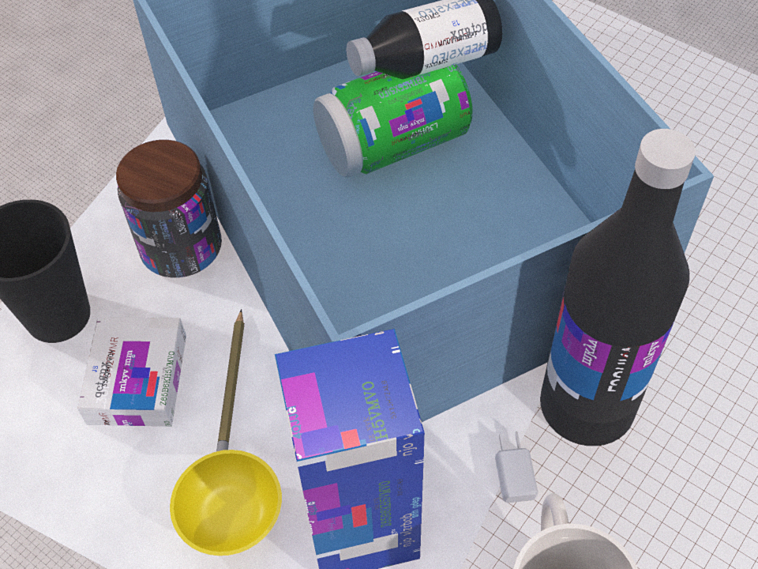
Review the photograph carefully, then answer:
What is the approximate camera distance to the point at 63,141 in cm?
189.1

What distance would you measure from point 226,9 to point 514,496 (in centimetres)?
49.7

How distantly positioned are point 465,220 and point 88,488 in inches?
15.50

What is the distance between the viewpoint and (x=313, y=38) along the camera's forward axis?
99.4cm

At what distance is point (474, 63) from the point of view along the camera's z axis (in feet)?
3.29

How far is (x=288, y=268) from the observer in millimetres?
693

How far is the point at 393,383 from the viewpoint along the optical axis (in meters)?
0.59

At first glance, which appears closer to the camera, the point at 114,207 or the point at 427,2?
the point at 114,207

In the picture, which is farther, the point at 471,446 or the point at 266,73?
the point at 266,73

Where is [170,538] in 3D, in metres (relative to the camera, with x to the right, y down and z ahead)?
(-0.155, 0.189, 0.758)

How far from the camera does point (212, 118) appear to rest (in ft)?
2.51

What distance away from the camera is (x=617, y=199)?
85.2 centimetres

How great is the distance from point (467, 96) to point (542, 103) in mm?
66

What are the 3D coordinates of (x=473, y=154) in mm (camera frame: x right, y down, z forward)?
(89, -123, 961)

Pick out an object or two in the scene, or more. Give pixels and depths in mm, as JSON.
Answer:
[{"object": "jar", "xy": [169, 208], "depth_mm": 813}]

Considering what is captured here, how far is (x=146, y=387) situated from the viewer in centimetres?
79.7

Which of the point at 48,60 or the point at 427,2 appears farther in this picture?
the point at 48,60

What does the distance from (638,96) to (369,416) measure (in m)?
0.35
